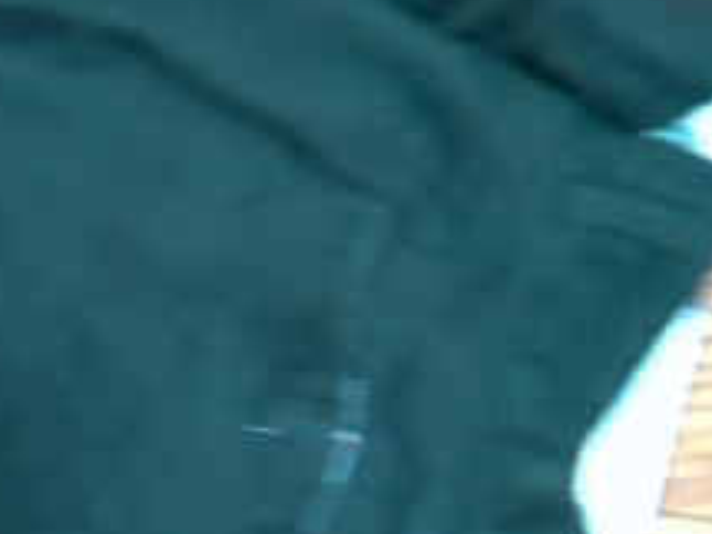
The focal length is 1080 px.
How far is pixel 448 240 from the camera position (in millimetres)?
316

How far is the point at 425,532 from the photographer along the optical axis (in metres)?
0.305

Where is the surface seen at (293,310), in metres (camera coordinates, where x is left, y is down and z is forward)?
(0.018, 0.012, 0.293)

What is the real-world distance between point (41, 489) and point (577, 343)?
16.5 centimetres

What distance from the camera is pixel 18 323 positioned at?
258mm

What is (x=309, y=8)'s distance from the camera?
29.3cm

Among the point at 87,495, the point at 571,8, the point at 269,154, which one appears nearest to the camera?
the point at 87,495

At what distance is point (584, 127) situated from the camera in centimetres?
32.8

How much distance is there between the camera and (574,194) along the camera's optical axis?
12.87 inches

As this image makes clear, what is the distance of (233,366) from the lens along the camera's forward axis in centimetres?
28.4

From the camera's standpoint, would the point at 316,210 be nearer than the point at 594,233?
Yes

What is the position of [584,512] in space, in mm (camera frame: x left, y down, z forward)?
(-66, 74, 336)

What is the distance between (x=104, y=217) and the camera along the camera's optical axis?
26.9 cm

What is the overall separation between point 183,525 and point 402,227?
0.102 m

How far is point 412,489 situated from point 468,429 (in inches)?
0.99

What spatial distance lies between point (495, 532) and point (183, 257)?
0.121 metres

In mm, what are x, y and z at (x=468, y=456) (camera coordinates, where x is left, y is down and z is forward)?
(-31, 54, 316)

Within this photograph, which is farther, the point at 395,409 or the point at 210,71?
the point at 395,409

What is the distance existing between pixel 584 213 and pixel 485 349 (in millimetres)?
48

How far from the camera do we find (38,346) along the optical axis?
0.260m

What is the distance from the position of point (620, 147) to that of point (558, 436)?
8.6 centimetres

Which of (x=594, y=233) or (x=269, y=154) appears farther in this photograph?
(x=594, y=233)

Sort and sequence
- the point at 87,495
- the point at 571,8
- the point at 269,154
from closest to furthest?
the point at 87,495 < the point at 269,154 < the point at 571,8
